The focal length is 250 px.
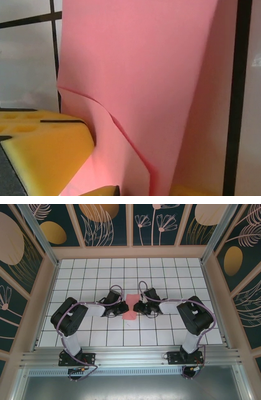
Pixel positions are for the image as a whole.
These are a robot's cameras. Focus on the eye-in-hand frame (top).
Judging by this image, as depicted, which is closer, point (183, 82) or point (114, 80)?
point (183, 82)

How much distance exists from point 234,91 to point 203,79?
11 millimetres

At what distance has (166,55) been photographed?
77 mm

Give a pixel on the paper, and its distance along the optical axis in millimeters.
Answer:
(140, 48), 86 millimeters

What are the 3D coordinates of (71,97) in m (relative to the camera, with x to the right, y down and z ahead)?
(-0.032, 0.000, 0.132)

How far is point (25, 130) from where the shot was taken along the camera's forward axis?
11.2 centimetres

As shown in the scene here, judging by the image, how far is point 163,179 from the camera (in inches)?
3.09

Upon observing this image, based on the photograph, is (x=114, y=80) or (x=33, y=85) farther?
(x=33, y=85)

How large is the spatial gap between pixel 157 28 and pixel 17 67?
0.423 feet

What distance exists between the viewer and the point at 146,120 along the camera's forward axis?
8.5 cm

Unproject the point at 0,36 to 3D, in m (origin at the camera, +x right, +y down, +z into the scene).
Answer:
(-0.096, -0.045, 0.184)

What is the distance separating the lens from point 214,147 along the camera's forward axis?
0.08 meters

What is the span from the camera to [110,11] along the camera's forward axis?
9.9 centimetres

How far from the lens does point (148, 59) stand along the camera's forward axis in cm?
8.3

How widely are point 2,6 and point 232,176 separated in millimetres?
180

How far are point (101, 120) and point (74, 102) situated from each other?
2.7 centimetres

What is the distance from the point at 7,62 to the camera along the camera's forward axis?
0.603ft

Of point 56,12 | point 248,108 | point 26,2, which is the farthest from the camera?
point 26,2
